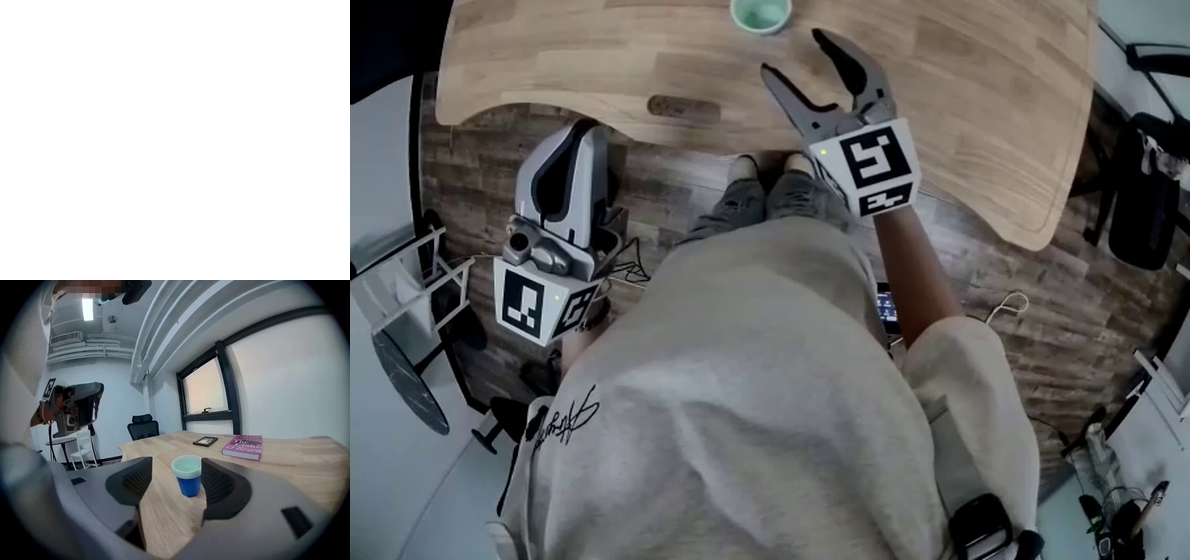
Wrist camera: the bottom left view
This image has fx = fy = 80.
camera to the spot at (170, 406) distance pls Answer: approx. 140.6 centimetres
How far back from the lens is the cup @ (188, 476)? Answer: approx. 13.6 centimetres
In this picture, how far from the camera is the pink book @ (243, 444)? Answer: approx. 30.4 centimetres
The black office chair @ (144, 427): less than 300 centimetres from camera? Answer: yes
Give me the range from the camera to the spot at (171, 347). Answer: approx. 105.6 centimetres
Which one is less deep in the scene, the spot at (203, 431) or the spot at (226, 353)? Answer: the spot at (226, 353)
